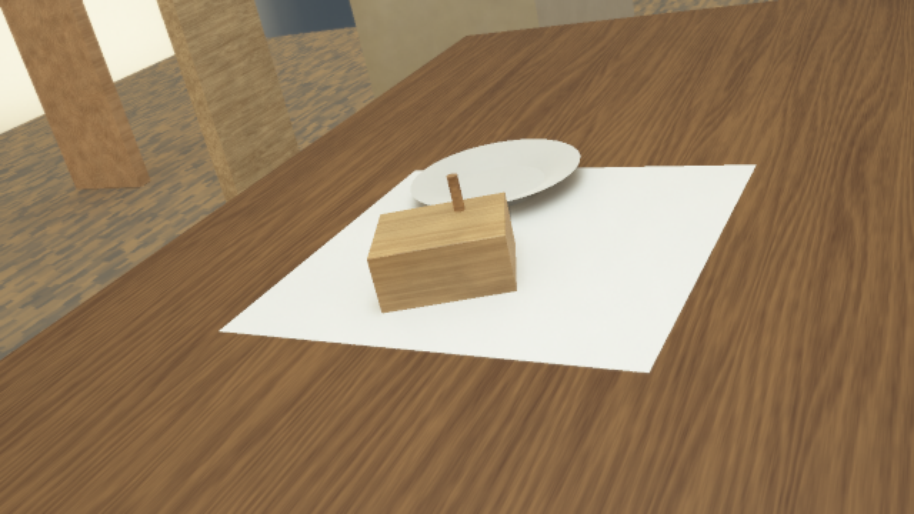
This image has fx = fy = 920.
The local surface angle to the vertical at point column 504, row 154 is 67°.
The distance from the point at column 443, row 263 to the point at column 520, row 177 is 0.204 meters.
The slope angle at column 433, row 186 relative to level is 20°.
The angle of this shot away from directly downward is 65°.
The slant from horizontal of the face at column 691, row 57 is 0°.
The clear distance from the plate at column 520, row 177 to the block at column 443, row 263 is 0.043 meters.
